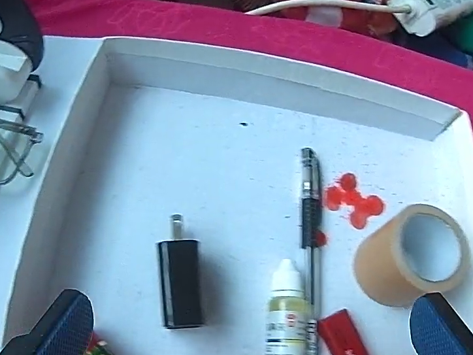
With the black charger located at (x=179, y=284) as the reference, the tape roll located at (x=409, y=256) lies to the right in the picture.
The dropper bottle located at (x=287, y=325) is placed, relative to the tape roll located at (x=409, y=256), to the left in this shot.
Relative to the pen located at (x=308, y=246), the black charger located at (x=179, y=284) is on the left in the image.
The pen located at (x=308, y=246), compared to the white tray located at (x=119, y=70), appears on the right side in the image.
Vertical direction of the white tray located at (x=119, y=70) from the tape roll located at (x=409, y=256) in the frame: up
